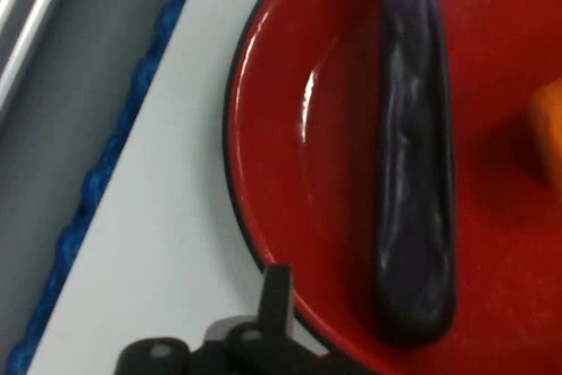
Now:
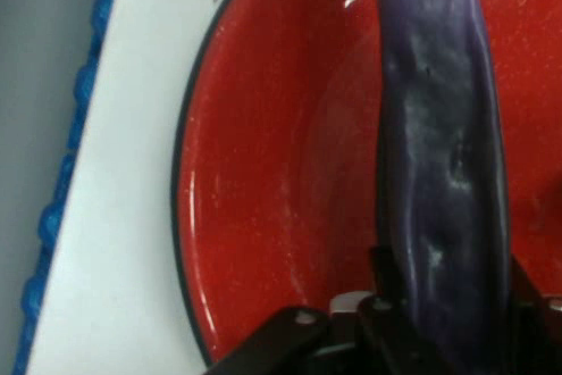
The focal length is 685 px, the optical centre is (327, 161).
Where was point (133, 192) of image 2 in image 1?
[191, 107]
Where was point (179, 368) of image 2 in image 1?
[208, 239]
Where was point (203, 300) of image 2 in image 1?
[239, 169]
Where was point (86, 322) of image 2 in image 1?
[143, 199]
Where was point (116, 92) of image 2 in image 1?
[189, 35]
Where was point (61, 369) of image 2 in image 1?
[118, 233]
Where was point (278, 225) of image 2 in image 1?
[297, 135]
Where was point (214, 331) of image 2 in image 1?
[243, 191]
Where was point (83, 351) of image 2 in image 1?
[137, 221]
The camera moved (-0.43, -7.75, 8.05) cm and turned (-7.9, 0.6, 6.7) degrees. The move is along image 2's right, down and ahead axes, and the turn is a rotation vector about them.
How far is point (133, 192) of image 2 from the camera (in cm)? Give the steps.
Same point in image 1: (191, 107)
Lens distortion: small
Corrected for the turn = (191, 107) rotated by (7.9, -0.6, -6.7) degrees = (170, 27)
Disparity in y = 27 - 192 = -165 px
Pixels from centre = 27 - 161 = -134 px
Depth = (focal length * move down - pixels from centre * move ahead) / disparity = (685 * (-7.75) - (-134) * 8.05) / (-165) = (-5308.75 - (-1078.7)) / (-165) = -4230.05 / (-165) = 25.6 cm
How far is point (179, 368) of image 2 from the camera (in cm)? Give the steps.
Same point in image 1: (208, 239)
Lens distortion: small
Corrected for the turn = (208, 239) rotated by (7.9, -0.6, -6.7) degrees = (206, 158)
Disparity in y = 158 - 368 = -210 px
Pixels from centre = 158 - 161 = -3 px
Depth = (focal length * move down - pixels from centre * move ahead) / disparity = (685 * (-7.75) - (-3) * 8.05) / (-210) = (-5308.75 - (-24.15)) / (-210) = -5284.6 / (-210) = 25.2 cm
